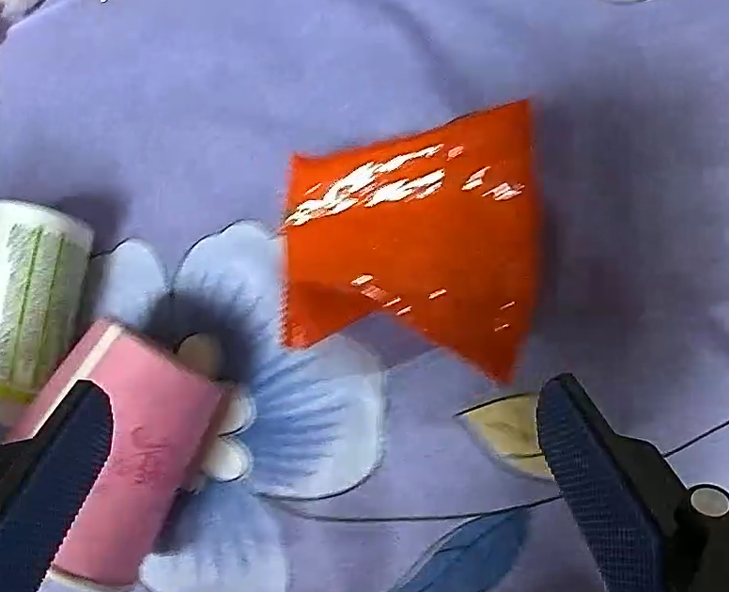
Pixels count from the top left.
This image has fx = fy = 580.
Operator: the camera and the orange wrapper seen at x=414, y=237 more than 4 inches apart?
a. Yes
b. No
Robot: a
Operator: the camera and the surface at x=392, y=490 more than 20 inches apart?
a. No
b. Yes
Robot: a
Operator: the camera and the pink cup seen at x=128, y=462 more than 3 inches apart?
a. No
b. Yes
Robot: b
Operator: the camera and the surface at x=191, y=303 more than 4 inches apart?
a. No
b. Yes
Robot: b
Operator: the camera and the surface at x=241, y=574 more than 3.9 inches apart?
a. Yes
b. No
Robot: a
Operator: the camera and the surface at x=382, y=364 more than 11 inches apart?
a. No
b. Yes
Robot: a
